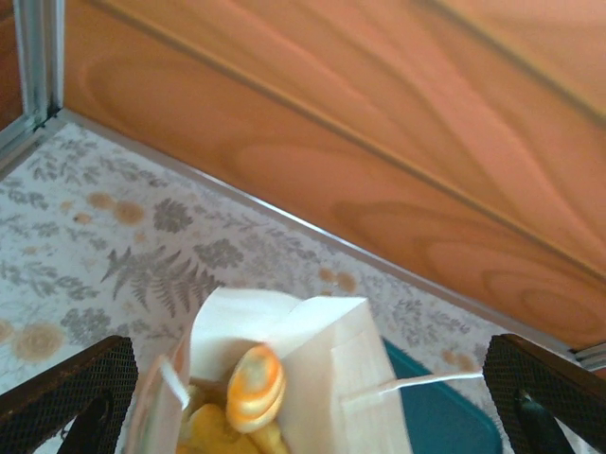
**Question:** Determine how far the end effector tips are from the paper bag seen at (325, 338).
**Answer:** I'd put it at 0.189 meters.

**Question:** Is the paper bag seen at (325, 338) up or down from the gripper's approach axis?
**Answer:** Shift down.

